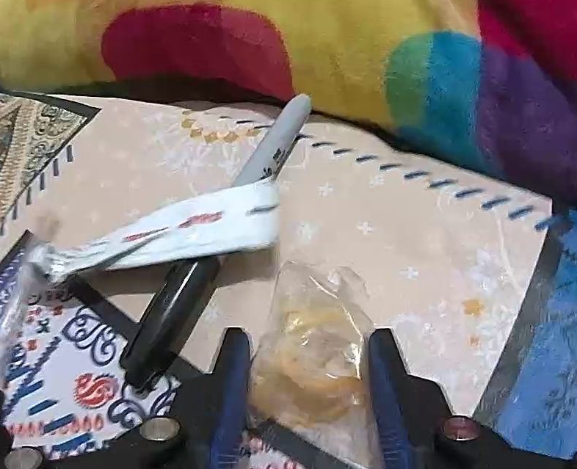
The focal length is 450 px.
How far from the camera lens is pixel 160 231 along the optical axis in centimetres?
15.1

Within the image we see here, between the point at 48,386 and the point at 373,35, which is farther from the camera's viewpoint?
the point at 373,35

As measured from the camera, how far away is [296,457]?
0.375 ft

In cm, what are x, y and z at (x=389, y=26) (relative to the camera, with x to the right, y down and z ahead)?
(4.9, -10.2, 20.2)

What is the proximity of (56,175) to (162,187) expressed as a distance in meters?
0.069

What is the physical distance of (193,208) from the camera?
15.4cm

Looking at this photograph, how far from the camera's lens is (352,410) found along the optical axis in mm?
119

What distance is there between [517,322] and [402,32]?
0.483 ft

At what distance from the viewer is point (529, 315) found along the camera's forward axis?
123 millimetres

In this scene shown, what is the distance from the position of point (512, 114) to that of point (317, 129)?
0.323ft

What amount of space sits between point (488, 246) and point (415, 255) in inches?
0.98

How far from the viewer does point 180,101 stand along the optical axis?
275 mm

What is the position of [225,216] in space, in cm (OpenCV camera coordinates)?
(-2.1, -0.6, 14.9)

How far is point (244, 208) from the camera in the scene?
0.149 m

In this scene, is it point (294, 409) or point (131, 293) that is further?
point (131, 293)

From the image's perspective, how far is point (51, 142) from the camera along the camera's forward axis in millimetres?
229

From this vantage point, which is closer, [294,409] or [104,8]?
[294,409]

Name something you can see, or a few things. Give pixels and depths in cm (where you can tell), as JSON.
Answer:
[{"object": "tube", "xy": [184, 234], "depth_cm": 14.8}, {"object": "crumpled clear plastic wrapper", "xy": [316, 342]}, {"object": "marker", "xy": [177, 305], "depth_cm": 14.3}]
